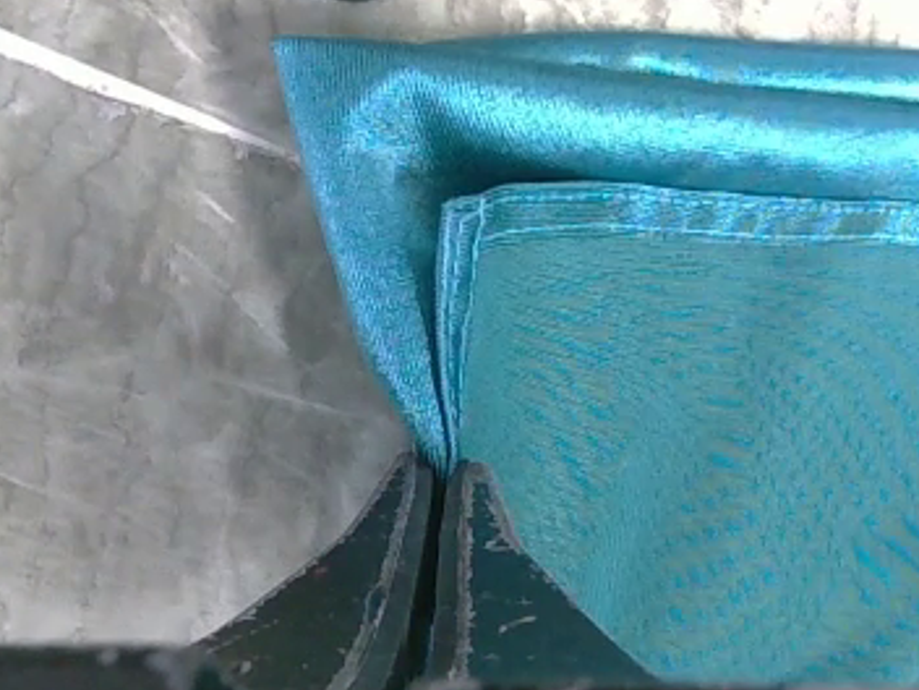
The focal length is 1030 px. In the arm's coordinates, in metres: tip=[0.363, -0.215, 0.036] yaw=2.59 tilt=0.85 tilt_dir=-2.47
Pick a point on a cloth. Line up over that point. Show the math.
Cloth: pixel (849, 359)
Going straight down, the gripper lands at: (405, 458)
Error right in the image ≈ 0.086 m
Error up in the image ≈ 0.014 m
Image right, in the arm's axes = (cos(yaw), sin(yaw)) = (cos(2.59), sin(2.59)) = (-0.852, 0.524)
Image up, in the arm's axes = (-sin(yaw), cos(yaw)) = (-0.524, -0.852)
Move = error right · image right + error up · image up = 0.086 · (-0.852, 0.524) + 0.014 · (-0.524, -0.852) = (-0.081, 0.033) m
New position = tip + move = (0.363, -0.215) + (-0.081, 0.033) = (0.282, -0.182) m
Length of the move = √((-0.081)² + 0.033²) = 0.087 m
Lined up before the move (within 0.02 m)? 0.087 ≥ 0.02, so no
